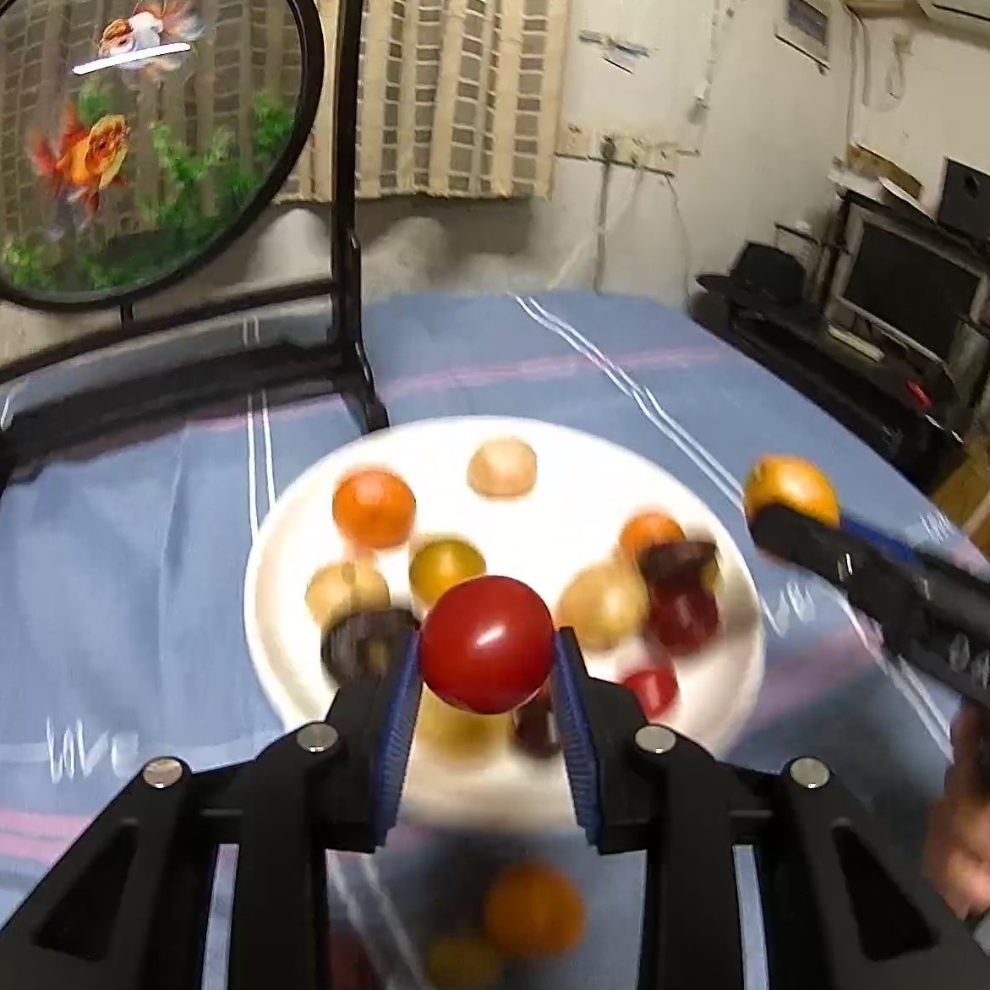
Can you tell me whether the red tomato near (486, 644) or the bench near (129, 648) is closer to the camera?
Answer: Closer: the red tomato
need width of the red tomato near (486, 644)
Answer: 3.1 cm
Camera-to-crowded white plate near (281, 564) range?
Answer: 23.8 cm, roughly.
